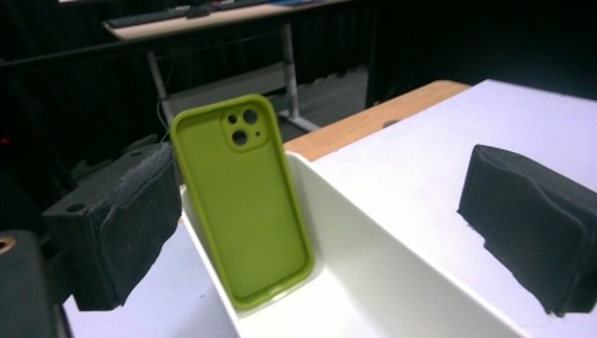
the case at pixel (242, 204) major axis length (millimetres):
154
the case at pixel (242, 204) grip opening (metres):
0.075
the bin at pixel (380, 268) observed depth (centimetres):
18.6
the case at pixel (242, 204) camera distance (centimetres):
23.1
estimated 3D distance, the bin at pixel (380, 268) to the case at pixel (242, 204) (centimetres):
10.8
